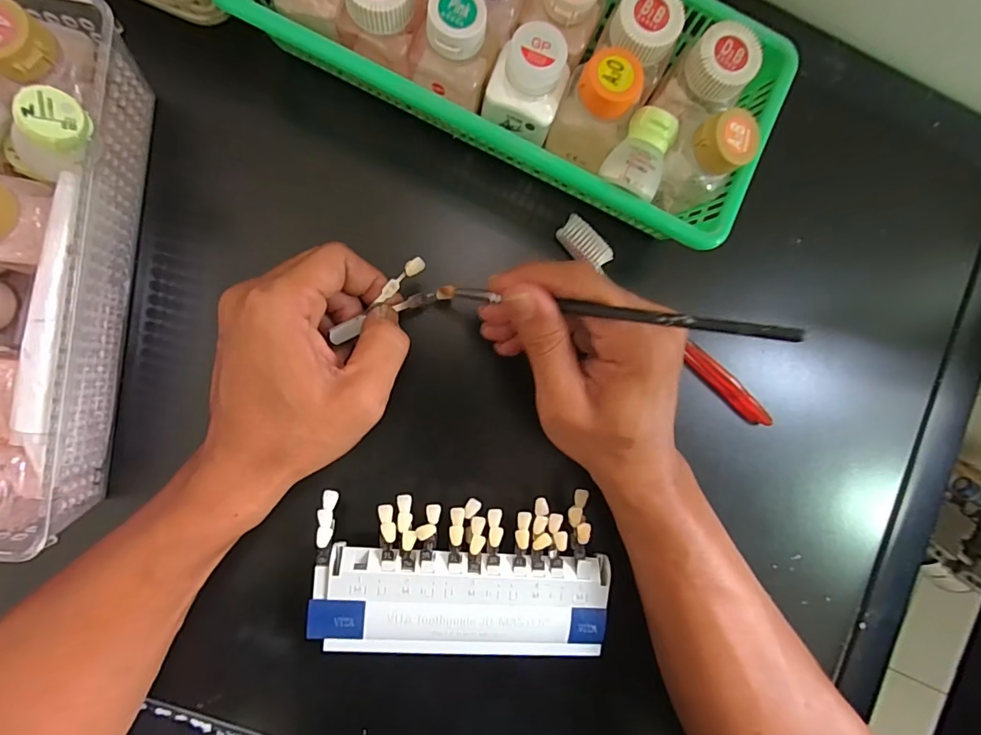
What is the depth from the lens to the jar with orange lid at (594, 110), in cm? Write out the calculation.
Edge pixels: (627, 50), (571, 162)
True span across the view ≈ 7.0 cm
Apparent span = √((627 − 571)² + (162 − 50)²) = 125 px
Focal length ≈ 480 px
Distance = focal length × true span ÷ apparent span = 480 × 7.0 ÷ 125 = 26.9 cm
